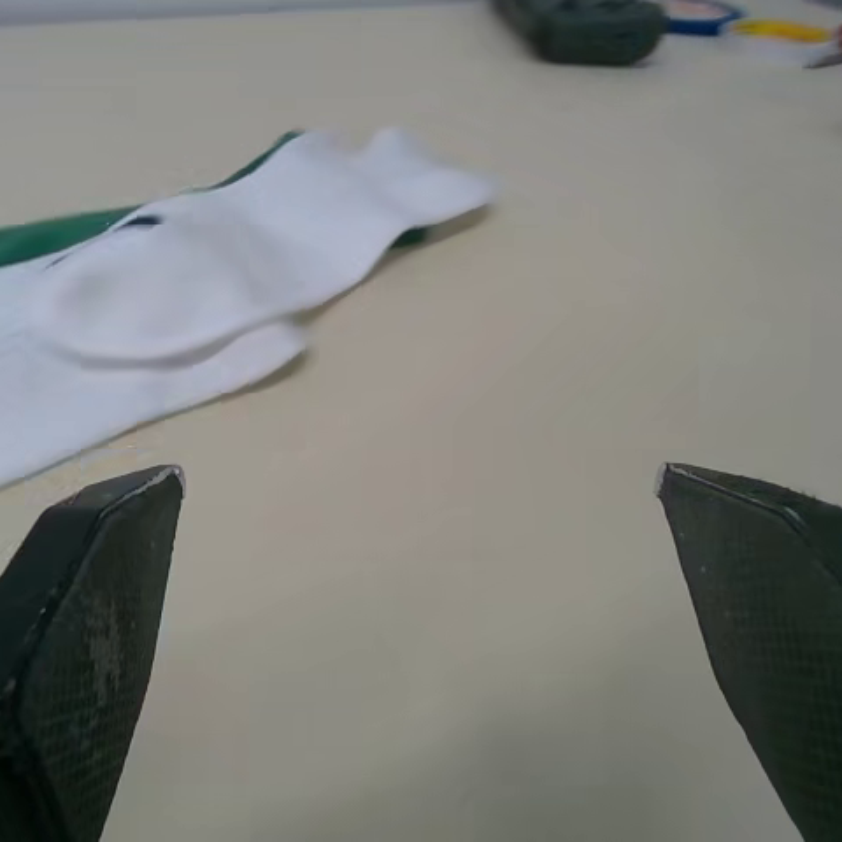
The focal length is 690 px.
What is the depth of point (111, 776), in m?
0.071
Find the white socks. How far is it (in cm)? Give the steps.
Location: (151, 316)
Edge pixels: (87, 241), (161, 415)
Apparent size = √((161 − 87)² + (415 − 241)²) = 189 px
Actual size ≈ 6.7 cm
Distance = focal length × actual size ÷ apparent size = 690 × 6.7 ÷ 189 = 24.5 cm
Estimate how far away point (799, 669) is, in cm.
7.1
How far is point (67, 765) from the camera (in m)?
0.062
